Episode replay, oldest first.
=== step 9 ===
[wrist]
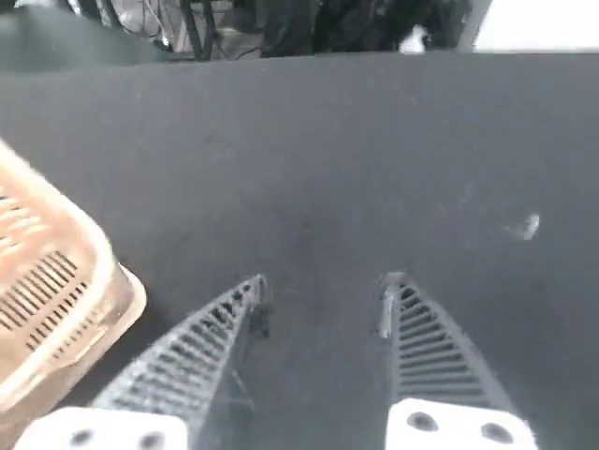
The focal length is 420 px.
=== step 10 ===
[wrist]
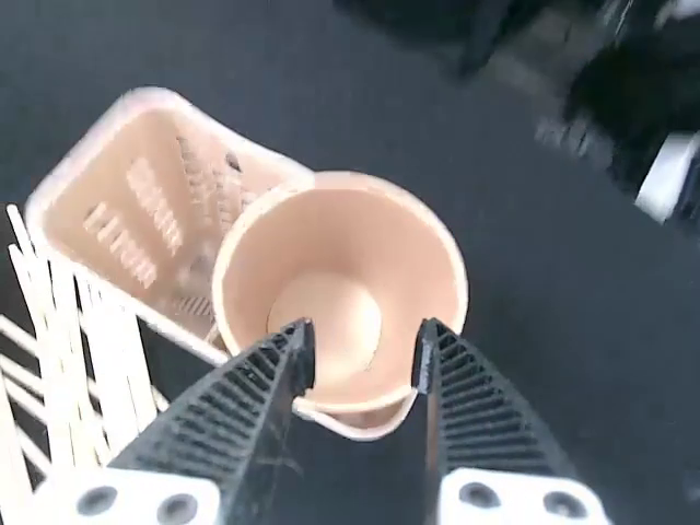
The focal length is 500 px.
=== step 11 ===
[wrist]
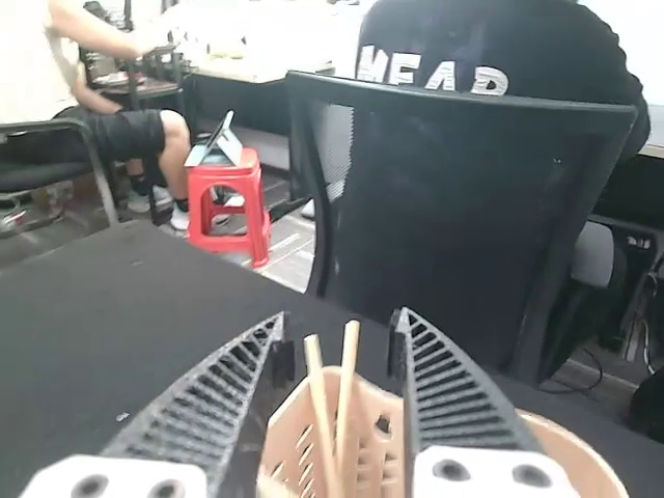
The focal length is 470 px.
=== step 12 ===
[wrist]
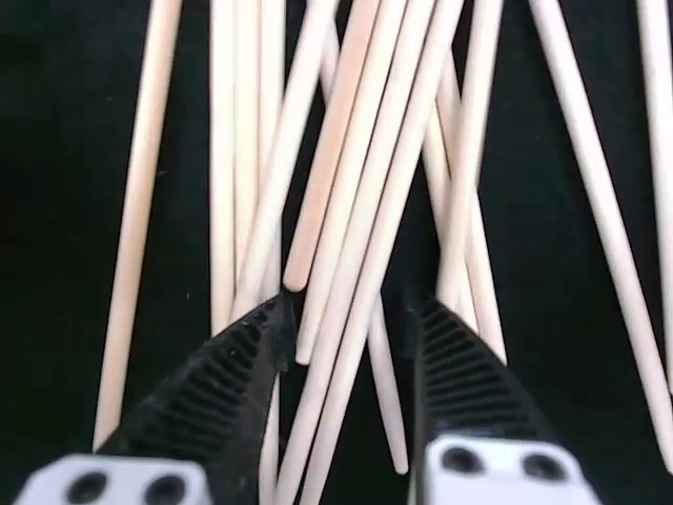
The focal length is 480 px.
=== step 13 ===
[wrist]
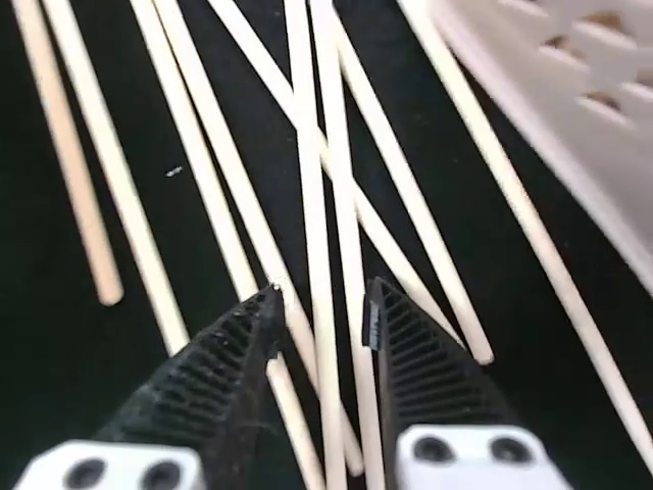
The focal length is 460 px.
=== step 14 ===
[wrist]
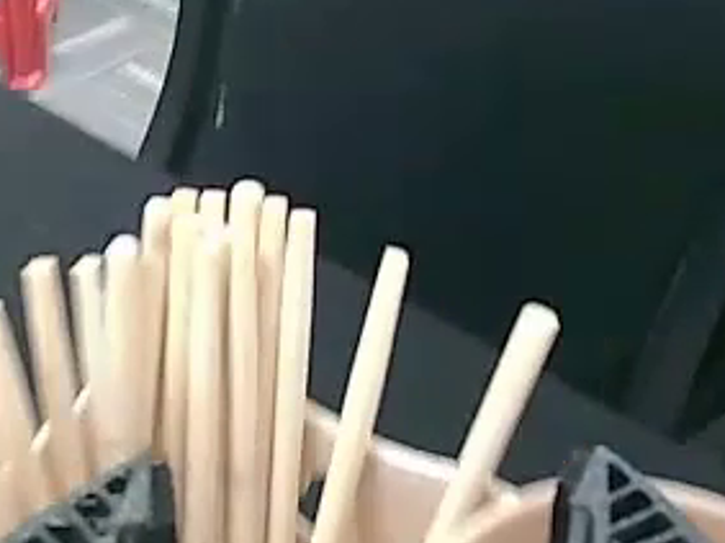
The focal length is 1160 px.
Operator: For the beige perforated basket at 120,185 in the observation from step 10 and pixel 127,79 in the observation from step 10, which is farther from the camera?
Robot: pixel 127,79 in the observation from step 10
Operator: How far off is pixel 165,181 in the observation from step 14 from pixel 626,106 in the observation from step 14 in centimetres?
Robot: 27.7 centimeters
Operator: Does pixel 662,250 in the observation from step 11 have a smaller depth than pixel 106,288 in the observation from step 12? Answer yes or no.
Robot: no
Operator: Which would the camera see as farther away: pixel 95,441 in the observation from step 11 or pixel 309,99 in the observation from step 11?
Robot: pixel 309,99 in the observation from step 11
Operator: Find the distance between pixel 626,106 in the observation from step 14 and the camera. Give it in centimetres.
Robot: 63.1 centimeters
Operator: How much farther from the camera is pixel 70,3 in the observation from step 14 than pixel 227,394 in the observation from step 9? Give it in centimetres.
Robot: 149.1 centimeters
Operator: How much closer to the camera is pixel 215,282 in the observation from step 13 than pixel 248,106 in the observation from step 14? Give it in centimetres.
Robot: 58.9 centimeters
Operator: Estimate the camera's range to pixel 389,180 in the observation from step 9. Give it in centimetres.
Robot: 29.7 centimeters
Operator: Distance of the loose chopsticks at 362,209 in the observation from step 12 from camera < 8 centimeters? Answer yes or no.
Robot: no
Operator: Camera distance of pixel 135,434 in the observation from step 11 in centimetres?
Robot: 8.4 centimeters
